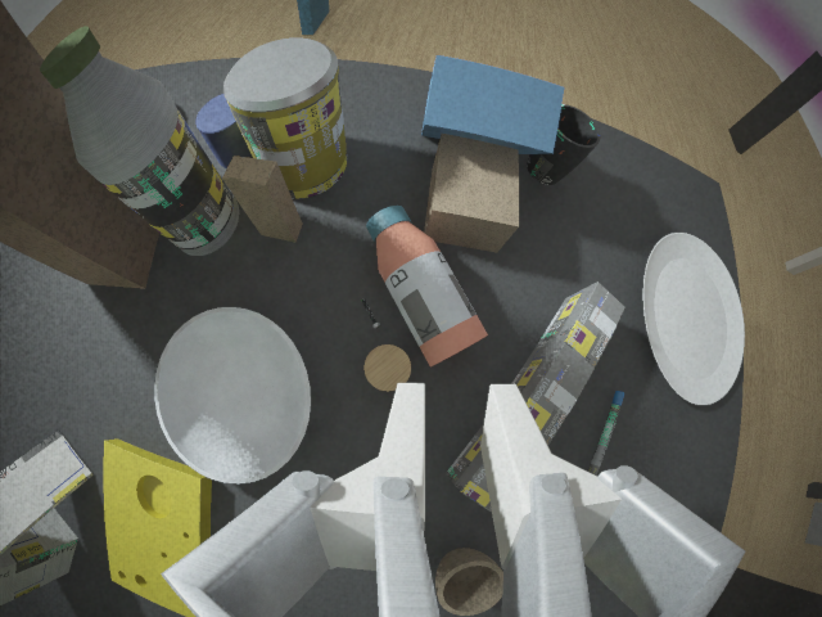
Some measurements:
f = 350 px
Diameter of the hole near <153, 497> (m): 0.035 m
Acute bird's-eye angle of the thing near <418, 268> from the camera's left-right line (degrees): 62°
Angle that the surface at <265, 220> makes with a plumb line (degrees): 0°
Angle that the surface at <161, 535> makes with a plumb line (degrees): 90°
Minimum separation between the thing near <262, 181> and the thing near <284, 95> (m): 0.018 m
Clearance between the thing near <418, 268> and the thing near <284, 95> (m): 0.054 m
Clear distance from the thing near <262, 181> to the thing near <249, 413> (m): 0.063 m
